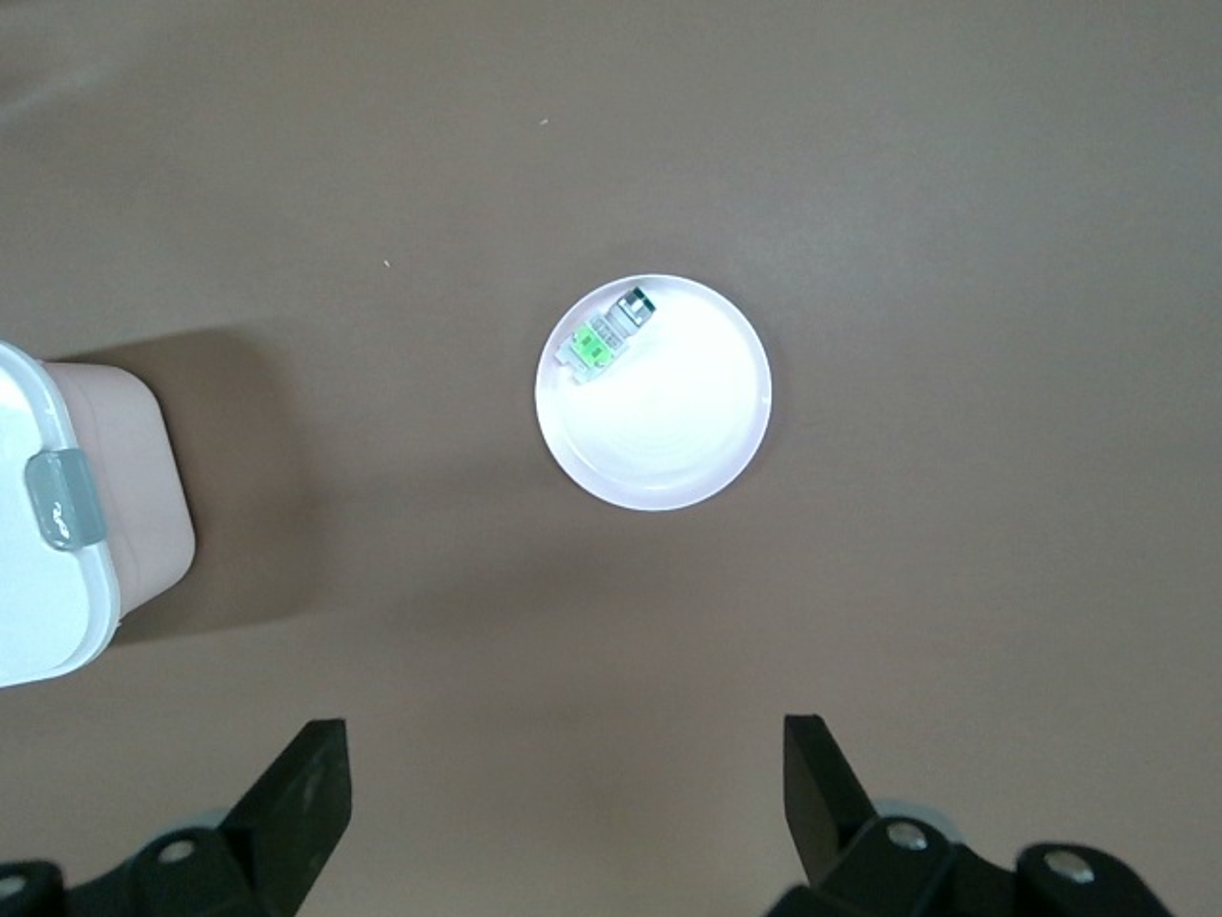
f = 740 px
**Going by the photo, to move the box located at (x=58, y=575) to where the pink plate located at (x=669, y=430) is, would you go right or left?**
Right.

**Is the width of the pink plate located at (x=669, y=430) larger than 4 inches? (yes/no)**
Yes.

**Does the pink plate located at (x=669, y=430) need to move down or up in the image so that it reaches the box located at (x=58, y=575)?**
Down.

